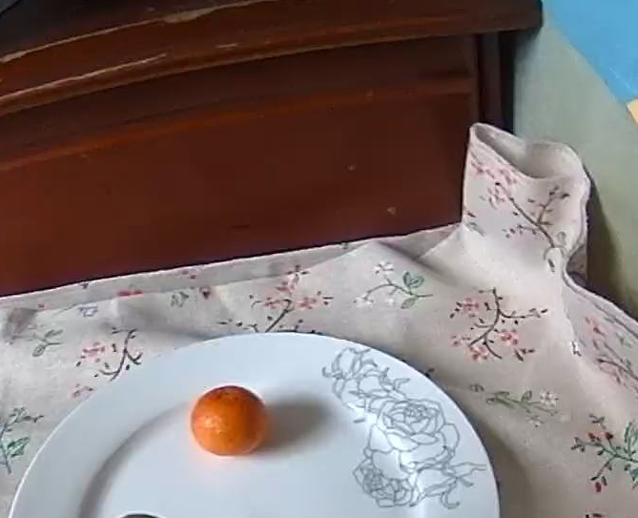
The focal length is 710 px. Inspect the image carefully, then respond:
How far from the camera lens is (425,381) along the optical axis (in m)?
0.321

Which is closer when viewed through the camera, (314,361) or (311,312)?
(314,361)

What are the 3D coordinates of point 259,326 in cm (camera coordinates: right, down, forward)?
(-3.2, 3.7, 38.3)

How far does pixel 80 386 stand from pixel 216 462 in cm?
9.8

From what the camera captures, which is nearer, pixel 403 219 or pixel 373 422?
pixel 373 422

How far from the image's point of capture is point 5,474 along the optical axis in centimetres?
30.6

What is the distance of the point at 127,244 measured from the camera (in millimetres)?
395

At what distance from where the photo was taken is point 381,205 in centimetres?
40.6

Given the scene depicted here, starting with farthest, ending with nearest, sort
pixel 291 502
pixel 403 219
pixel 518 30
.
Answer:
pixel 403 219 > pixel 518 30 > pixel 291 502

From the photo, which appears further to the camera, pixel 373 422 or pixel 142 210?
pixel 142 210

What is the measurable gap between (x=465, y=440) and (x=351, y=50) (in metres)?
0.194

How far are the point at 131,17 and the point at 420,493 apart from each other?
0.254 metres

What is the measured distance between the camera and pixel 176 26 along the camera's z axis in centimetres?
31.6

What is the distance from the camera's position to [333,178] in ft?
1.287

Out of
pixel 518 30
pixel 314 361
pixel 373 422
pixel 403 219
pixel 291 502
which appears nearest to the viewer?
pixel 291 502

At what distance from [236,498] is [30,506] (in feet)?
0.298

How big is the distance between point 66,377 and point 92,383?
0.053 ft

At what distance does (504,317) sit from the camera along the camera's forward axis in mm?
375

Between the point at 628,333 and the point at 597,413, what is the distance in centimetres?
8.1

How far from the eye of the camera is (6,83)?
31.2cm

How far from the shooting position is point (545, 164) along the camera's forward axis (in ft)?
1.081

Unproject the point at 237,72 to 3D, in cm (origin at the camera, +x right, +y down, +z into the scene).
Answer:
(-3.7, -9.4, 34.8)

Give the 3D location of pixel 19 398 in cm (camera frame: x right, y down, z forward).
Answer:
(-15.9, 7.2, 34.9)
